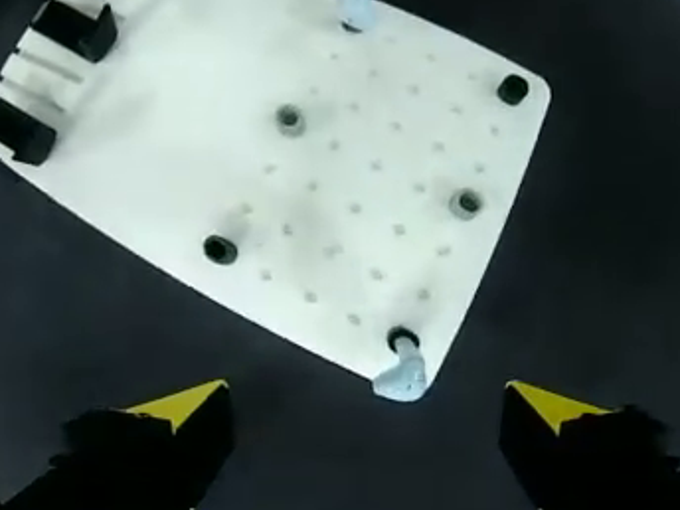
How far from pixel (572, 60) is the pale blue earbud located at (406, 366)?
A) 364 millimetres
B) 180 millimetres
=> B
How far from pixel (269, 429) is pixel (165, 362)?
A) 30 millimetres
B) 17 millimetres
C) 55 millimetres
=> C
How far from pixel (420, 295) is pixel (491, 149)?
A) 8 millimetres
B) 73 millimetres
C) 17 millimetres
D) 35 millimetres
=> B
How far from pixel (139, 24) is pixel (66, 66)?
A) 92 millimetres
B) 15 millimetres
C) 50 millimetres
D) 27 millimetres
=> C
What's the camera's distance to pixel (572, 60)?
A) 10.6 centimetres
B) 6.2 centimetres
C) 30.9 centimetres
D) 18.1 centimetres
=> D
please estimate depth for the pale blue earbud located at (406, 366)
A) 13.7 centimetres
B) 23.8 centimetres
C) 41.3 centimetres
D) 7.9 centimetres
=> A
